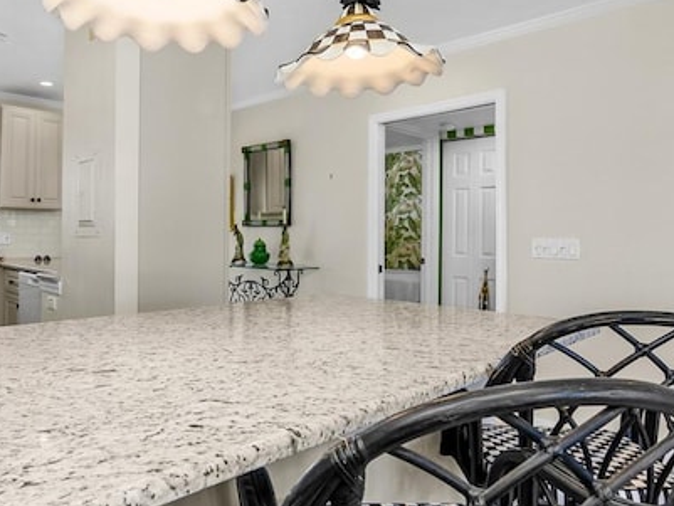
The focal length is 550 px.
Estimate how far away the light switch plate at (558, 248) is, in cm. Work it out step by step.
Opposite edges: (530, 248), (581, 248)
Actual size ≈ 29.2 cm
Size in the image = 581 − 530 = 51 px
Depth = focal length × actual size ÷ size in the image = 550 × 29.2 ÷ 51 = 314.9 cm
